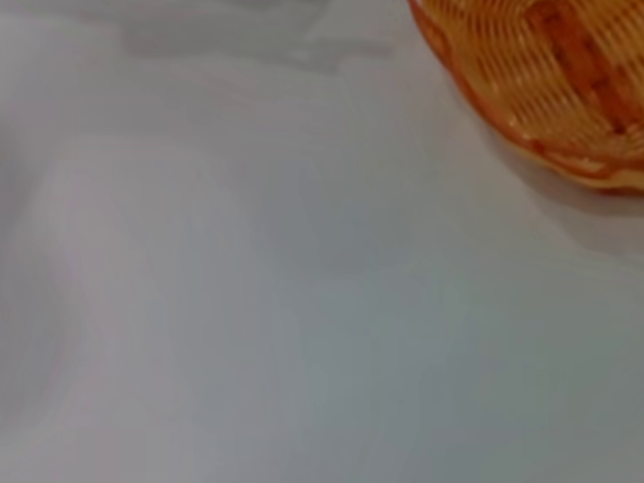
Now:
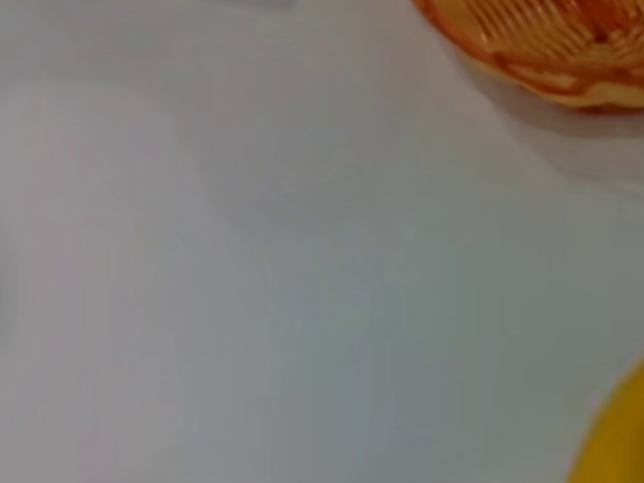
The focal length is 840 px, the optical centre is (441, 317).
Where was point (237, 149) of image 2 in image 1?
[289, 209]
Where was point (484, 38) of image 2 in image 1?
[515, 122]
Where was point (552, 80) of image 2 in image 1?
[581, 165]
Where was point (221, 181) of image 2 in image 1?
[274, 237]
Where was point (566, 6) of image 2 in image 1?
[588, 99]
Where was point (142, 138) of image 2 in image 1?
[201, 194]
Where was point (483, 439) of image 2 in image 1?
[511, 478]
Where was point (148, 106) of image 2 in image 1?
[207, 166]
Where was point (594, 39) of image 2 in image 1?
[613, 130]
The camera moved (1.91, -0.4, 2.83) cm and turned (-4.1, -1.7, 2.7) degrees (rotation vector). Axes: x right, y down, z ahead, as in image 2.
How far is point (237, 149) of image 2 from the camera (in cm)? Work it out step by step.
Same point in image 1: (289, 209)
Lens distortion: small
With the camera's turn undone = (289, 209) rotated by (4.1, 1.7, -2.7) degrees = (307, 155)
Parallax in x = 307 - 237 = 70 px
Pixels from centre = 307 - 441 = -134 px
Depth = (focal length × move right - pixels from centre × move ahead) / parallax = (840 × 1.91 - (-134) × 2.83) / 70 = (1604.4 - (-379.22)) / 70 = 1983.62 / 70 = 28.3 cm
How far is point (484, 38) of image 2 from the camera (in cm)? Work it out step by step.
Same point in image 1: (515, 122)
Lens distortion: small
With the camera's turn undone = (515, 122) rotated by (4.1, 1.7, -2.7) degrees = (531, 53)
Parallax in x = 531 - 484 = 47 px
Pixels from centre = 531 - 441 = 90 px
Depth = (focal length × move right - pixels from centre × move ahead) / parallax = (840 × 1.91 - 90 × 2.83) / 47 = (1604.4 - 254.7) / 47 = 1349.7 / 47 = 28.7 cm
